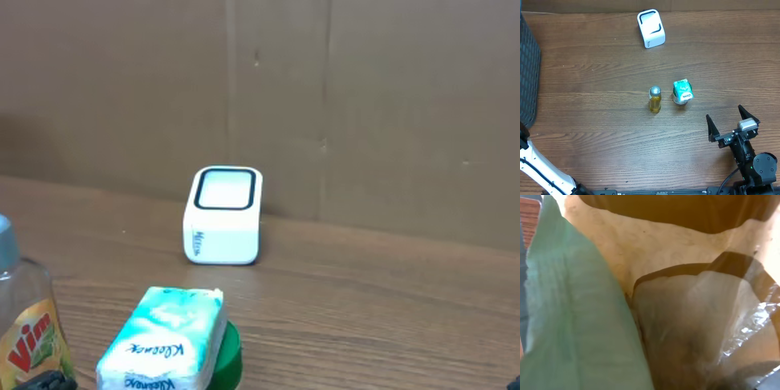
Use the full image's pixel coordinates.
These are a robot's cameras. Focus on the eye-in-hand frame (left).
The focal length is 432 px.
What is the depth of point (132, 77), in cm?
66.7
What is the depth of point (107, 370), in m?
0.211
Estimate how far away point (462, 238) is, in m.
0.608
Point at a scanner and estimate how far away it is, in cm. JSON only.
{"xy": [226, 214], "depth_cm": 51.1}
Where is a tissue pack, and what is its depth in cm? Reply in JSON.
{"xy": [166, 341], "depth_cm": 22.2}
